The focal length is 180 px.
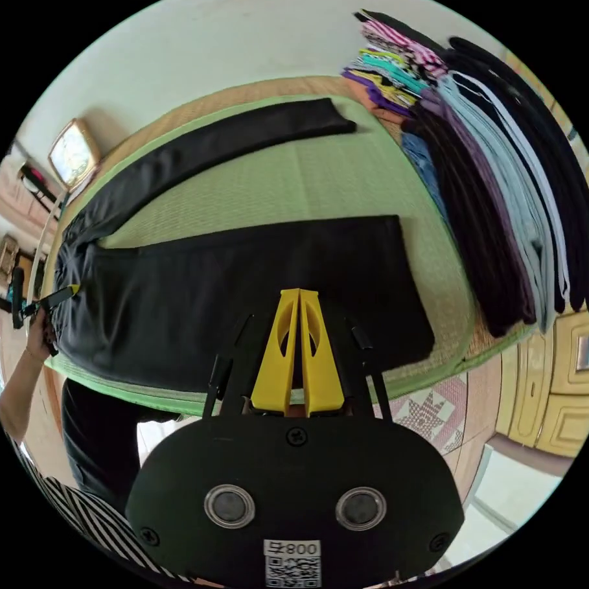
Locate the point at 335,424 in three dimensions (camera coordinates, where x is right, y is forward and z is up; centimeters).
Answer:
(1.2, 4.7, -3.9)

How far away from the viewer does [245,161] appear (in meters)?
0.28

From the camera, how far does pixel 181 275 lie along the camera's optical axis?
220 mm

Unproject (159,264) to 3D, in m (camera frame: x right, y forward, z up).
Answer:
(-0.201, 0.228, 0.044)

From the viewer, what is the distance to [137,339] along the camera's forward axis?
0.20 metres

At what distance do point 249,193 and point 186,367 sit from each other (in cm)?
25.8

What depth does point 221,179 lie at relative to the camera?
0.887 feet

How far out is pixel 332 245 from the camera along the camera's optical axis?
0.21m

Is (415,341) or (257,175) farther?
(257,175)

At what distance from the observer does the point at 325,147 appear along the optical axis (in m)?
0.28

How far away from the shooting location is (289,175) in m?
0.26

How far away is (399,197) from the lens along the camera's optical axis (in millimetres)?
236

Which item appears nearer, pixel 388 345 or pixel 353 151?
pixel 388 345

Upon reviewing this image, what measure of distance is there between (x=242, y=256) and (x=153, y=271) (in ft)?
0.48

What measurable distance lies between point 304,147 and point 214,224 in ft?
0.74

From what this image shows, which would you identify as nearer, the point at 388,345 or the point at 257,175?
the point at 388,345

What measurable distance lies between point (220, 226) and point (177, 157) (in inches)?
10.37

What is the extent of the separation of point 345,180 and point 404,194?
0.323 ft

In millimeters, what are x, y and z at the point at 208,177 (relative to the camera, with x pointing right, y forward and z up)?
(-159, 276, 215)

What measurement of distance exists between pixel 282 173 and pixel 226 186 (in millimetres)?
96

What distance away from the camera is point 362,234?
216 mm
